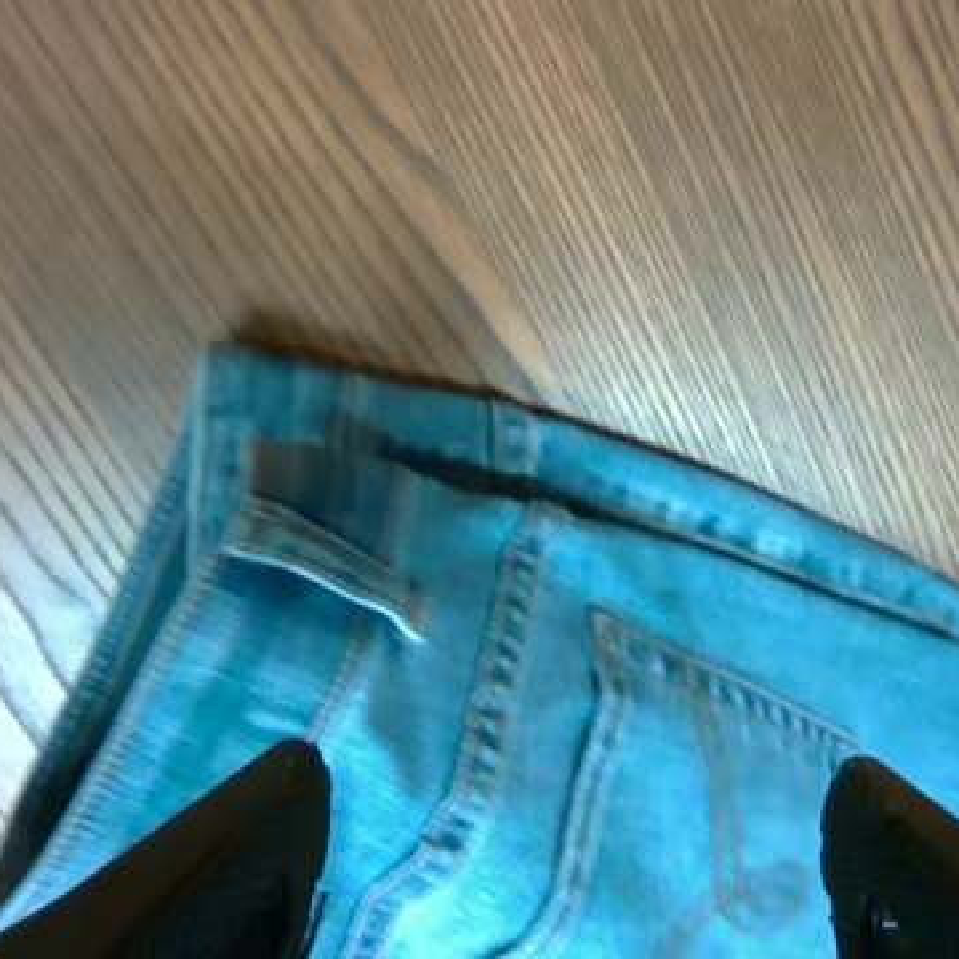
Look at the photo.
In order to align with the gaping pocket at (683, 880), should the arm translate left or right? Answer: Right.
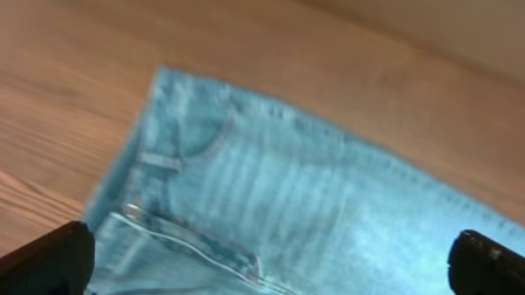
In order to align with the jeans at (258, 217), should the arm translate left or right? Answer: Left.
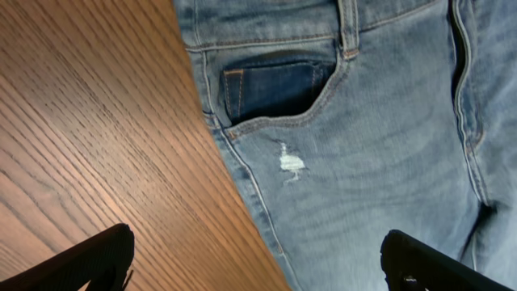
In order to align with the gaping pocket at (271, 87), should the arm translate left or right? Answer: Right.
